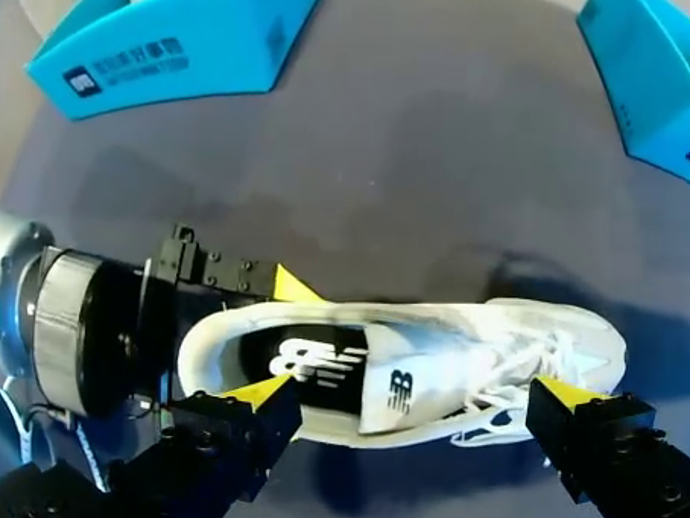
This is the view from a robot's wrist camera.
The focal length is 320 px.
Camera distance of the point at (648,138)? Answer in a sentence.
It's roughly 215mm from the lens.
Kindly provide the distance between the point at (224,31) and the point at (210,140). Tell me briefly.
About 107mm.
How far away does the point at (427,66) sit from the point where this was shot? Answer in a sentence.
I'd estimate 288mm.
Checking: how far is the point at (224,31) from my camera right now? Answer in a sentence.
The depth is 210mm.
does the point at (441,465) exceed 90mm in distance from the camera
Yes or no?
yes
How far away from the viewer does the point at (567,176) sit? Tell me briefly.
About 251mm.
